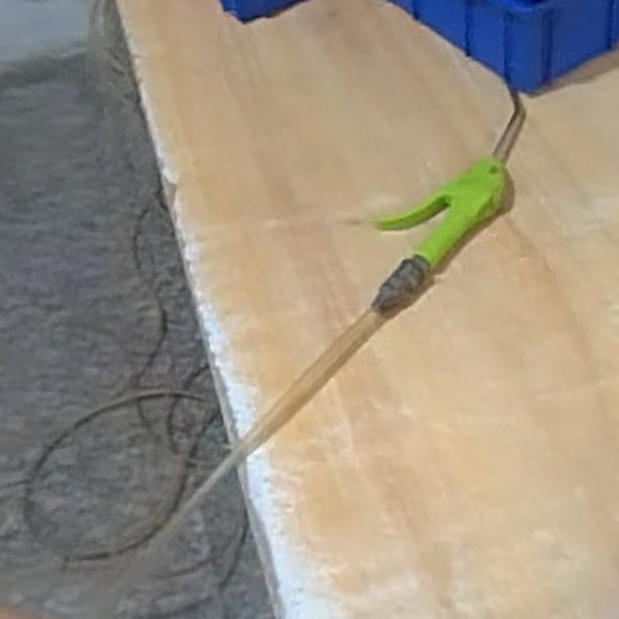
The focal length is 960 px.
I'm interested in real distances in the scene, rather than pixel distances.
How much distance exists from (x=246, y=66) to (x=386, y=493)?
498 millimetres

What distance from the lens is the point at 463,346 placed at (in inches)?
26.89

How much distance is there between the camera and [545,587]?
1.880ft

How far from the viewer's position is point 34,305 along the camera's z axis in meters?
1.841

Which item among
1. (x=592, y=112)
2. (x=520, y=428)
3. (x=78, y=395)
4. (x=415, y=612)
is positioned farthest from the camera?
(x=78, y=395)

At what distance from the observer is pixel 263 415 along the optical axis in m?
0.683

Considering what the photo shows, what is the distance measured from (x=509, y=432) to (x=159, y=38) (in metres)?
0.594

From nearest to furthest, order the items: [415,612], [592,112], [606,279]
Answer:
[415,612] < [606,279] < [592,112]

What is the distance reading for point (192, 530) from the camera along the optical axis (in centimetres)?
143.8

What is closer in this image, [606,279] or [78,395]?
[606,279]

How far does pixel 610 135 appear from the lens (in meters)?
0.798

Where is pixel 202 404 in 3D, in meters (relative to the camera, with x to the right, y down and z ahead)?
(-0.165, 0.147, 1.592)

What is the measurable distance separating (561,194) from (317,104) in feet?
0.835

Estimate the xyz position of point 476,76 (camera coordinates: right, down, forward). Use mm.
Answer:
(160, -226, 900)

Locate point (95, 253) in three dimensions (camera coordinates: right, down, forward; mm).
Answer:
(-390, -110, 1856)

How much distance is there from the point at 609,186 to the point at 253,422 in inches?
13.51

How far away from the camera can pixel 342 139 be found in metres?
0.843

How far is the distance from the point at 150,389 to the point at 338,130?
872 mm

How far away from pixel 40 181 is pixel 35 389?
552 millimetres

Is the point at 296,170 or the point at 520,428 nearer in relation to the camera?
the point at 520,428

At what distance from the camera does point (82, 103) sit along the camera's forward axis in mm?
2155

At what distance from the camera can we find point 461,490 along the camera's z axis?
0.619 metres

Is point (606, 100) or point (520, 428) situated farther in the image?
point (606, 100)
